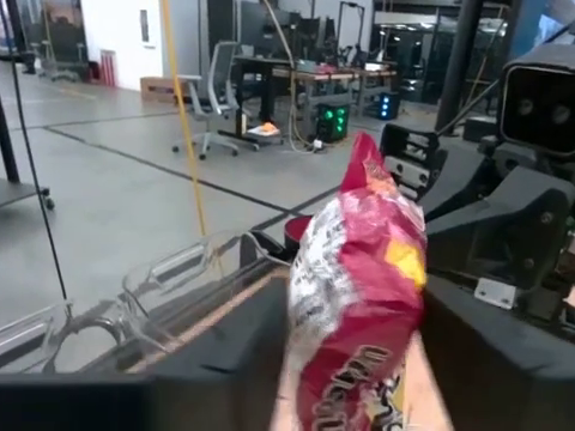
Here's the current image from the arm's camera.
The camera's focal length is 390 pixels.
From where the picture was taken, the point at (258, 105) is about 4.5 meters away.
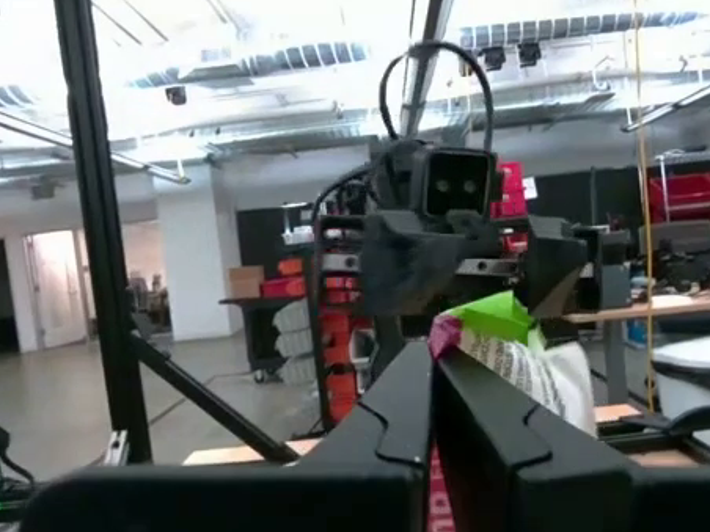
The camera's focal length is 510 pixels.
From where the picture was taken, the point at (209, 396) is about 0.7 meters away.
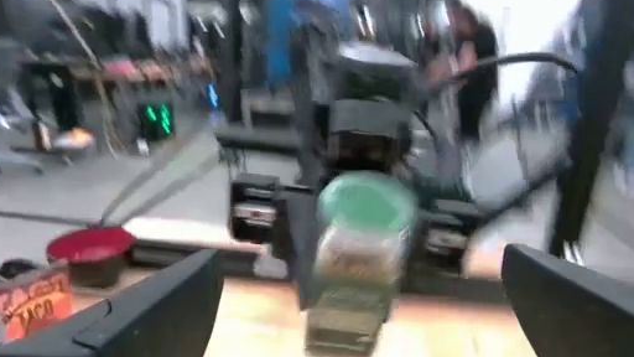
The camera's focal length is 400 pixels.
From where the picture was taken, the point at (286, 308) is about 0.6 meters away.
